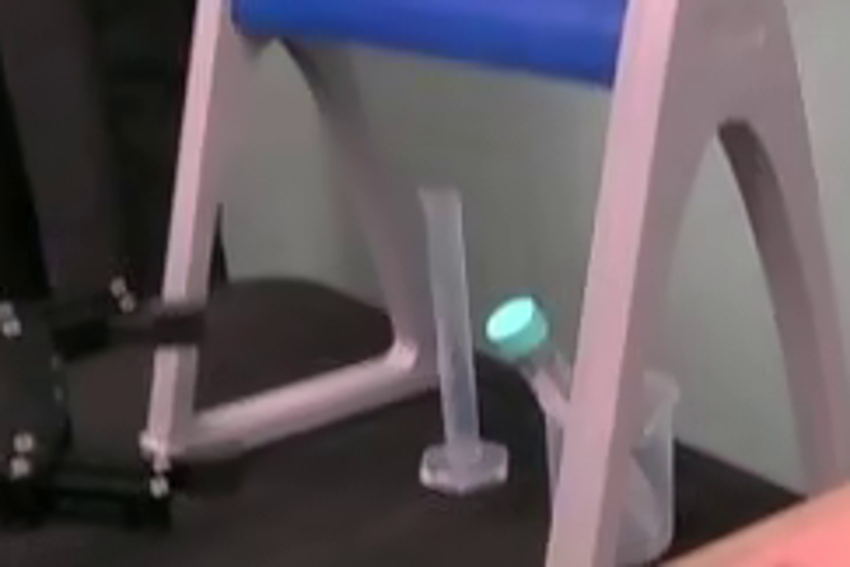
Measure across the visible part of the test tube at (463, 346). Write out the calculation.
Actual span ≈ 11.9 cm
Endpoints: (463, 232), (463, 491)
Span in the image = 491 - 232 = 259 px
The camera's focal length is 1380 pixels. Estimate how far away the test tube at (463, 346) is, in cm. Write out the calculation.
Distance = focal length * actual span / span in the image = 1380 * 11.9 / 259 = 63.4 cm
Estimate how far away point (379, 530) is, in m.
0.593
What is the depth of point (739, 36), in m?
0.427
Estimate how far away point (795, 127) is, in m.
0.454
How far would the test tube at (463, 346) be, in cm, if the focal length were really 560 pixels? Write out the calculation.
Distance = focal length * actual span / span in the image = 560 * 11.9 / 259 = 25.7 cm
